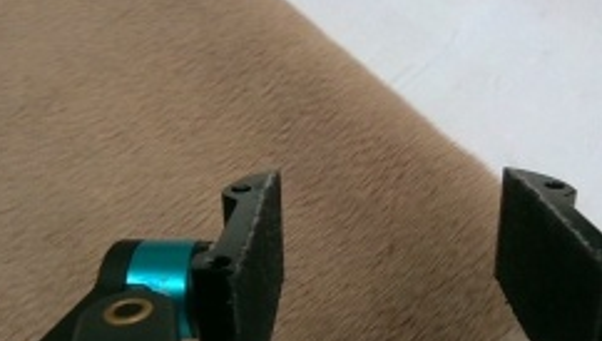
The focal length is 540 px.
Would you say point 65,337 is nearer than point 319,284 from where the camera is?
Yes

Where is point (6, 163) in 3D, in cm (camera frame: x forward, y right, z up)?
(20.9, -11.0, 0.3)

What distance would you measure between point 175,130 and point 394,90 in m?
0.083

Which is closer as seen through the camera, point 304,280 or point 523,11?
point 304,280

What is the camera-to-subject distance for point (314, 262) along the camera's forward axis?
0.167 m

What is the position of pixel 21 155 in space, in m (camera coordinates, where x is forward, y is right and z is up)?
(0.210, -0.105, 0.005)

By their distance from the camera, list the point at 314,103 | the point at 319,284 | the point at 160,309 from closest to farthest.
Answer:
the point at 160,309 → the point at 319,284 → the point at 314,103

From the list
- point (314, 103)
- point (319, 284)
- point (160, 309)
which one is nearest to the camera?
point (160, 309)

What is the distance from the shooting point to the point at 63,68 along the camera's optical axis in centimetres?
23.0

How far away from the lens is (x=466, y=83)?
0.667 feet

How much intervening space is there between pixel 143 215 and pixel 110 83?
6.4 cm

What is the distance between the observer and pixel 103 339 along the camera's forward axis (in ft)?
0.207

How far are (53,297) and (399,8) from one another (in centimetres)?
17.1

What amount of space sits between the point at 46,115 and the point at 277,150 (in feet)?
0.316

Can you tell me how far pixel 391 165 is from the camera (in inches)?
7.10

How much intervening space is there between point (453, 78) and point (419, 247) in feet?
0.246

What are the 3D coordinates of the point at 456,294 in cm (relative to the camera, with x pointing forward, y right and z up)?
(15.6, 4.6, -3.7)

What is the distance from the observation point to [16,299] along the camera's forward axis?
0.178m

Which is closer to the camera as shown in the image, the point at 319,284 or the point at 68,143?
the point at 319,284

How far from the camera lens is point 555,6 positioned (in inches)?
8.54

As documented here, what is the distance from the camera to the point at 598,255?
0.071 meters

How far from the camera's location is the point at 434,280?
0.522 feet

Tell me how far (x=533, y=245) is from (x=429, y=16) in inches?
6.13
